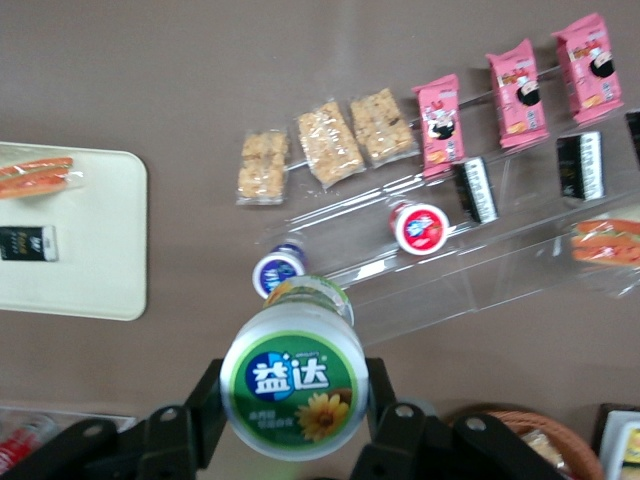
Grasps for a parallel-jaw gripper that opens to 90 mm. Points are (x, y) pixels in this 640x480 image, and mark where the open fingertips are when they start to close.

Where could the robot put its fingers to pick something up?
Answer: [[480, 114], [541, 89]]

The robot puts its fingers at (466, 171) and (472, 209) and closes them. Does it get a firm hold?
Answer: No

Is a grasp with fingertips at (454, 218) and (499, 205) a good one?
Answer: Yes

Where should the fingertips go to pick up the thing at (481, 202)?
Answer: [[464, 154], [474, 226]]

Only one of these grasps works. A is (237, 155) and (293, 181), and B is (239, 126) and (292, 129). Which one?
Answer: A

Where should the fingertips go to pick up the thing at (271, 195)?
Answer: [[236, 165], [294, 169]]

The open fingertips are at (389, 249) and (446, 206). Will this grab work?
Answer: Yes

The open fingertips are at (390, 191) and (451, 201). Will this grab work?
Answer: No

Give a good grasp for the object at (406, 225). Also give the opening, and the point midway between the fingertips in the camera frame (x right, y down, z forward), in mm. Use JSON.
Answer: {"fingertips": [[399, 255], [434, 198]], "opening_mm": 76, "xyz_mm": [106, -15, 443]}

